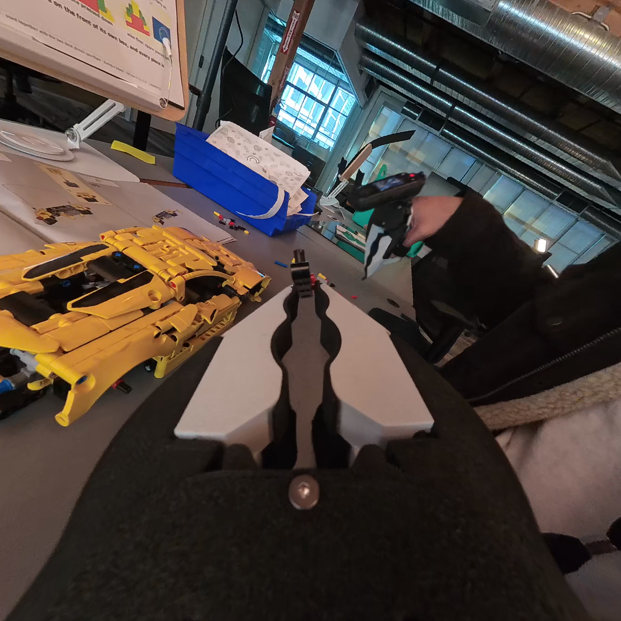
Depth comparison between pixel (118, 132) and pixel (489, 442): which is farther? pixel (118, 132)
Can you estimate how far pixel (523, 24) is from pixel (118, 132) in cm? 405 centimetres
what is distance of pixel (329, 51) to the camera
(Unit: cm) 481 centimetres
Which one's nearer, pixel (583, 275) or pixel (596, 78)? pixel (583, 275)
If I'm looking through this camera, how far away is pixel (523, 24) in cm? 239 centimetres
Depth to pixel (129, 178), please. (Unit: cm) 45 centimetres
